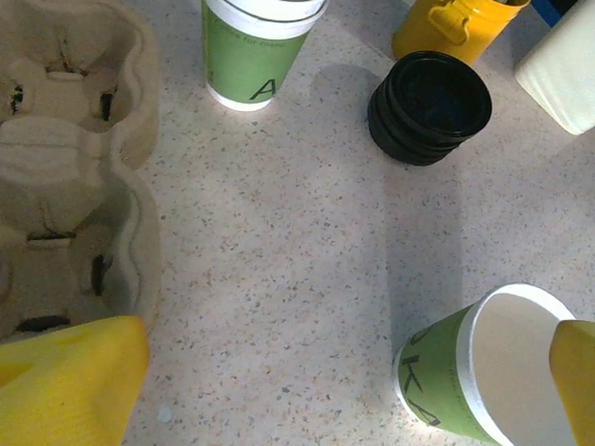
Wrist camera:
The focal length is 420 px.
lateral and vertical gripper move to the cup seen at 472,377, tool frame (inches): 2.4 to the right, 3.9 down
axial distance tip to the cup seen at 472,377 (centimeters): 7.1
